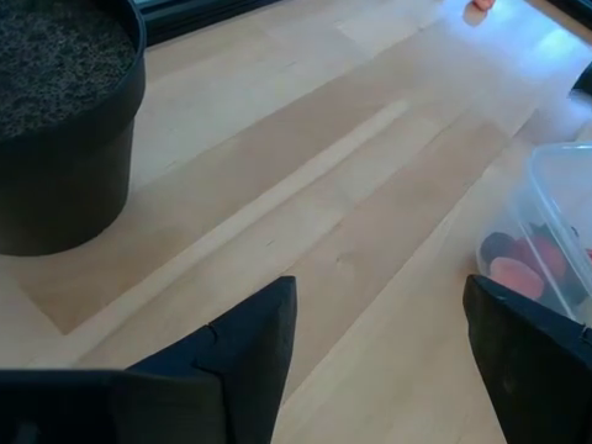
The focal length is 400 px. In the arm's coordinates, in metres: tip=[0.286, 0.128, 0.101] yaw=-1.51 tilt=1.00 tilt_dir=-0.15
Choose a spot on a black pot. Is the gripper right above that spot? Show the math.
Black pot: at (33, 186)
Spot straight below the gripper: (288, 391)
Gap right in the image ≈ -0.112 m
Gap up in the image ≈ 0.047 m
Image right, in the arm's axes = (cos(yaw), sin(yaw)) = (cos(-1.51), sin(-1.51)) = (0.061, -0.998)
Image up, in the arm's axes = (-sin(yaw), cos(yaw)) = (0.998, 0.061)
Move = gap right × image right + gap up × image up = -0.112 × (0.061, -0.998) + 0.047 × (0.998, 0.061) = (0.040, 0.115) m
Goal = tip + move = (0.286, 0.128) + (0.040, 0.115) = (0.326, 0.243) m
Distance to move = √(0.040² + 0.115²) = 0.122 m
Lined up (within 0.02 m)? 0.122 ≥ 0.02, so no
